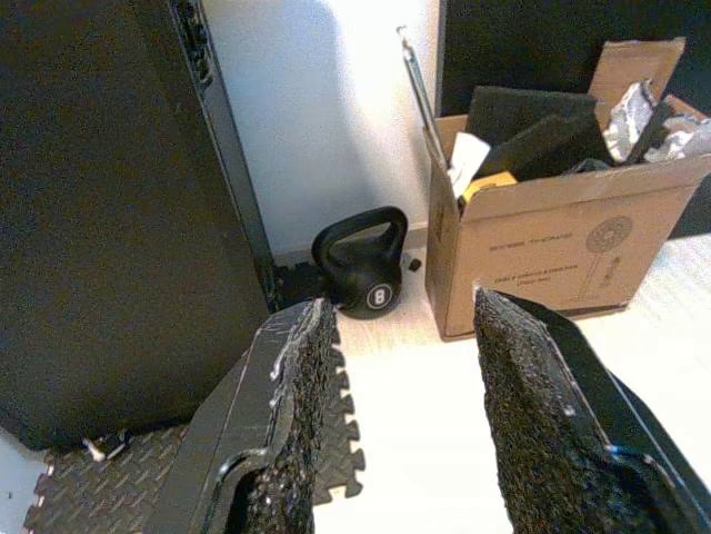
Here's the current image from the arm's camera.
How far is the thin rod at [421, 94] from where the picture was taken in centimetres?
Close to 75.6 cm.
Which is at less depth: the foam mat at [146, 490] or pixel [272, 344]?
Pixel [272, 344] sits closer.
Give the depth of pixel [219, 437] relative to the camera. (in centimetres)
6.4 cm from the camera.
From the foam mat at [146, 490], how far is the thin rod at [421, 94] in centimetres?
It's about 80.5 cm.
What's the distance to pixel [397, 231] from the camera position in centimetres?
Roughly 95.2 cm.
